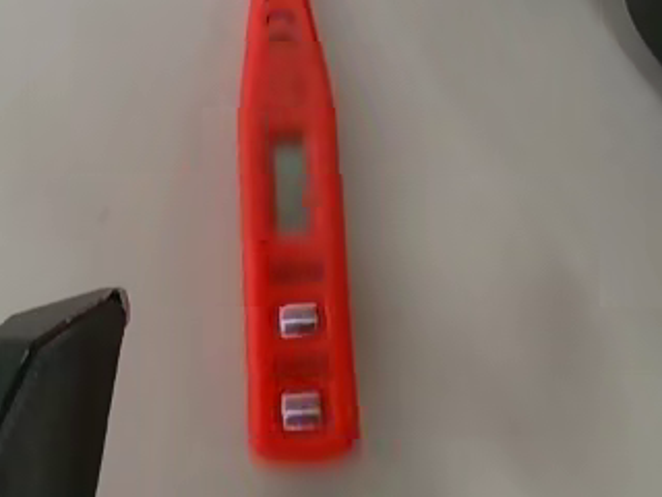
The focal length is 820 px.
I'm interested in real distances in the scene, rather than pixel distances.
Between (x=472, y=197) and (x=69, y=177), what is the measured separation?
72 mm

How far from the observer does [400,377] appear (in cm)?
14.0

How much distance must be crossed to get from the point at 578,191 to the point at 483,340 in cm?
3.2

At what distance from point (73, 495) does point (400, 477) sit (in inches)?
2.66

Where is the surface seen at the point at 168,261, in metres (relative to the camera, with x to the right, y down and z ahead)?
(-0.028, 0.002, 0.144)

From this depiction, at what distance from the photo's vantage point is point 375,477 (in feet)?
0.446

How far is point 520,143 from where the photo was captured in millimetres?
149

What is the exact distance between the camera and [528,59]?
153mm

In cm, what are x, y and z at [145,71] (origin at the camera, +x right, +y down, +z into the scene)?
(-3.4, -3.3, 15.2)

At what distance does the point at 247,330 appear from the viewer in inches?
5.19

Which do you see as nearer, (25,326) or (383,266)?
(25,326)

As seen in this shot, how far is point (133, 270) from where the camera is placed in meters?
0.143

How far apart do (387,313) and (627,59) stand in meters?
0.067

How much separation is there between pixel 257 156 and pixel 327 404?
0.043 meters

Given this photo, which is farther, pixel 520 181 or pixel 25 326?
pixel 520 181

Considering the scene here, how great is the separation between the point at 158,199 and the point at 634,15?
3.58 inches

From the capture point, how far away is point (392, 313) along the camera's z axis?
143 millimetres

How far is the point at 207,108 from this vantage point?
0.151 m

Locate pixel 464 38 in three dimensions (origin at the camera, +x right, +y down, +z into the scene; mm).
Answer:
(25, -39, 154)

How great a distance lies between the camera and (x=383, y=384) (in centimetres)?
14.0

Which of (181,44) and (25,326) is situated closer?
(25,326)
